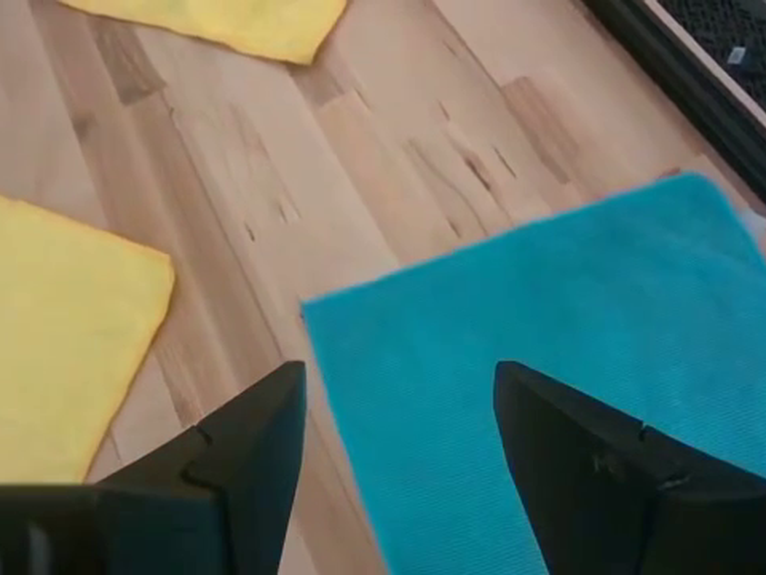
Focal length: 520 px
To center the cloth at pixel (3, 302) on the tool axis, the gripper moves 26 centimeters to the left and 8 centimeters down.
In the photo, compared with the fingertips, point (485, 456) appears lower.
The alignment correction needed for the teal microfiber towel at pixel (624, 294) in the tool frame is 16 centimeters to the right and 6 centimeters down.
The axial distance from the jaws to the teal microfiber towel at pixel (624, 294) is 21 centimeters.
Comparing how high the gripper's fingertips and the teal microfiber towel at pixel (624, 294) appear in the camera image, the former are lower.
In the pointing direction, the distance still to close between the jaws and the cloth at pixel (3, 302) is 25 centimeters.
